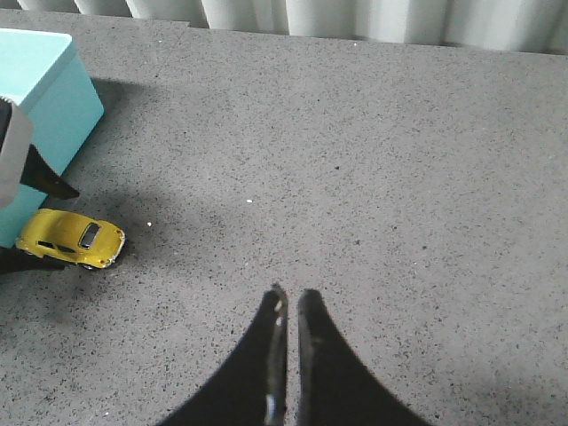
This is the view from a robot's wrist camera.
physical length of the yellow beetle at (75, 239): 9.7 cm.
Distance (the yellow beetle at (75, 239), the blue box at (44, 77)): 16.7 cm.
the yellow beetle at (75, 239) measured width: 4.5 cm.
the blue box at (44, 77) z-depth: 43.6 cm.
